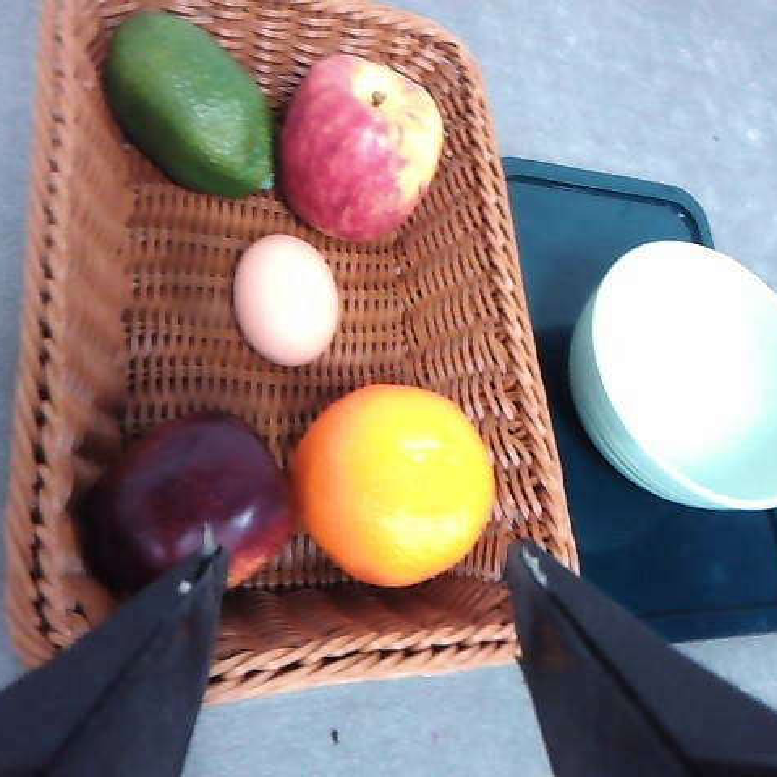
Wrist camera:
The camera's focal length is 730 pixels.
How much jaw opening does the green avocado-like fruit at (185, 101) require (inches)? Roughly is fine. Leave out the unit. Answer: 2
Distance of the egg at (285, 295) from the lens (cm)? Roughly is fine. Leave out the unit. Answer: 29
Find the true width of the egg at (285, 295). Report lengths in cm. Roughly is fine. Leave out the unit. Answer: 4
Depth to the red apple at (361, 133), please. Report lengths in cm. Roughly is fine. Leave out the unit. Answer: 30
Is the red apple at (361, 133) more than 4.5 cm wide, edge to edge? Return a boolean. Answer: True
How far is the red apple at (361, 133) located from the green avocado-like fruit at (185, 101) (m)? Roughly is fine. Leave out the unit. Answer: 0.07
